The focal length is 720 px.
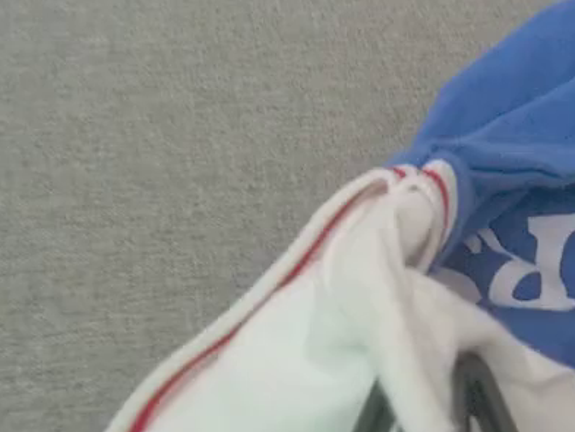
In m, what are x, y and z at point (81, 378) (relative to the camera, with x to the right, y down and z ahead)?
(-0.046, 0.038, 0.179)

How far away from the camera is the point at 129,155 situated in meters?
0.218

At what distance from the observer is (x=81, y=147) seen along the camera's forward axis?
22.1 centimetres

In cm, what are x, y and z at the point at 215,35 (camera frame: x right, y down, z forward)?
(-2.2, -5.8, 25.1)

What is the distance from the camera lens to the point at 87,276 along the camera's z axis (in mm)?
194

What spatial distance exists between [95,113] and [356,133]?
0.075m

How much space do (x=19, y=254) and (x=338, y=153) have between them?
0.087 m

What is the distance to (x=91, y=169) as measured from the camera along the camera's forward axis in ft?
0.707

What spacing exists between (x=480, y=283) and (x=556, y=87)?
6.2 cm

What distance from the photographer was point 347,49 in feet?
0.808

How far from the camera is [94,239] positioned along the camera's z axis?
0.659 feet

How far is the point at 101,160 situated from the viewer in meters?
0.217

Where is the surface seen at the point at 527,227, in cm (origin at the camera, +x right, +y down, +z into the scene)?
(6.1, 0.3, 18.1)

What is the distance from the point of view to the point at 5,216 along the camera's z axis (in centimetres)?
20.7

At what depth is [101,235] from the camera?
0.660 ft
